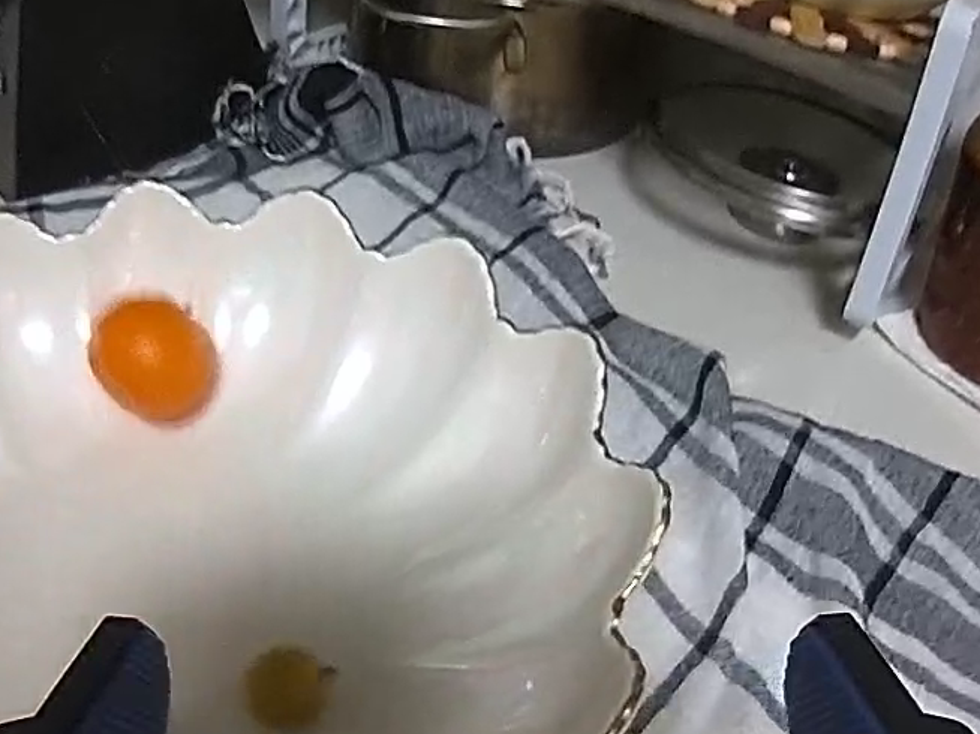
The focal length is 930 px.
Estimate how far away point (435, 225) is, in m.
0.440
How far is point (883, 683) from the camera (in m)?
0.089
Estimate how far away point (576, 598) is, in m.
0.242
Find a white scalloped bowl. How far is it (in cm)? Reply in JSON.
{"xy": [399, 495], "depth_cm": 30.6}
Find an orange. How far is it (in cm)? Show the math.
Location: (149, 352)
Opposite edges: (114, 400), (194, 319)
Span in the image = √((194 − 114)² + (400 − 319)²) = 114 px
Actual span ≈ 4.1 cm
Distance from the camera = focal length × actual span ÷ span in the image = 930 × 4.1 ÷ 114 = 33.4 cm
